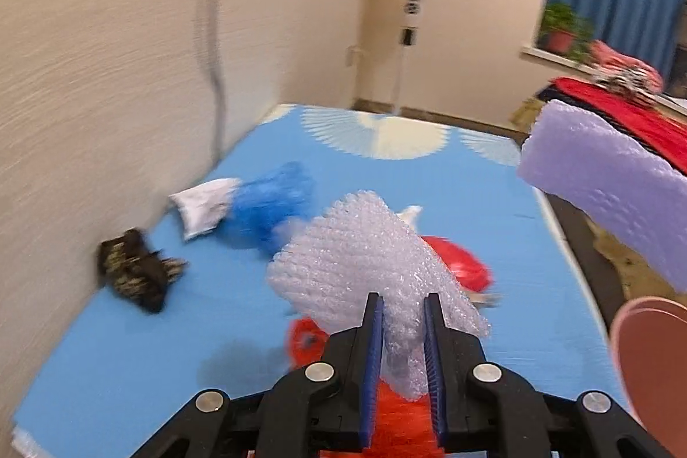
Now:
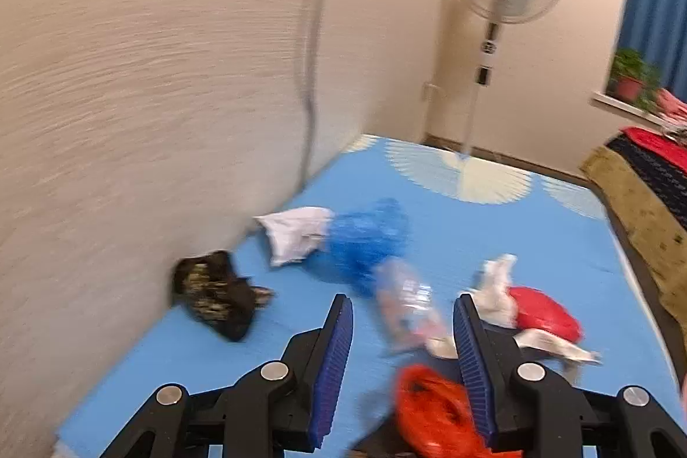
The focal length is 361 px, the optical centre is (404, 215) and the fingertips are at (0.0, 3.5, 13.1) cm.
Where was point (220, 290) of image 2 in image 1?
[135, 266]
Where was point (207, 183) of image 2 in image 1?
[121, 168]
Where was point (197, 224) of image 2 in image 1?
[116, 207]
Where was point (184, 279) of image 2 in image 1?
[104, 260]
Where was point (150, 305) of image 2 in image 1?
[79, 288]
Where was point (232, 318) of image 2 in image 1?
[148, 290]
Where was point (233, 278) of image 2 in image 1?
[145, 253]
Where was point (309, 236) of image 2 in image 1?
[217, 206]
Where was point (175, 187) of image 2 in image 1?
[90, 174]
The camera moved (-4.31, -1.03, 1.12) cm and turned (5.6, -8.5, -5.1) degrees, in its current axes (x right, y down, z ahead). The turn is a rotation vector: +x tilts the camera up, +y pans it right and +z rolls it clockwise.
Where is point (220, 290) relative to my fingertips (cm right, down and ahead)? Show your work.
In image 1: (135, 266)
Lens distortion: too large to triangulate
Estimated depth: about 23.4 cm
Right of the camera: about -13.4 cm
Down from the camera: about 5.5 cm
Offset = (right, down, depth) - fingertips = (-13.4, 5.5, 23.4) - (0.0, 3.5, 13.1) = (-13.4, 2.0, 10.3) cm
Would the fingertips close on that exact spot? no
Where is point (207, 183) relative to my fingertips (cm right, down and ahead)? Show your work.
In image 1: (121, 168)
Lens distortion: too large to triangulate
Estimated depth: about 27.4 cm
Right of the camera: about -16.9 cm
Down from the camera: about -2.7 cm
Offset = (right, down, depth) - fingertips = (-16.9, -2.7, 27.4) - (0.0, 3.5, 13.1) = (-16.9, -6.2, 14.3) cm
Would the fingertips close on that exact spot? no
